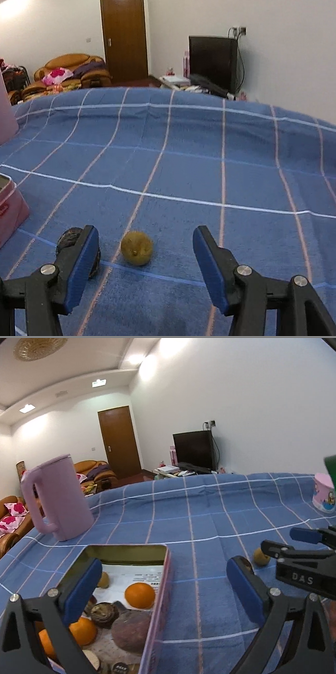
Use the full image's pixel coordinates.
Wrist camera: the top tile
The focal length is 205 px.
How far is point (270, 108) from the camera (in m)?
0.285
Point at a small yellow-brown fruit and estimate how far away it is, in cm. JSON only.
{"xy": [137, 247], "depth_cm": 15.3}
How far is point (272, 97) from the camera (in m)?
1.093
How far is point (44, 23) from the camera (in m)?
2.853
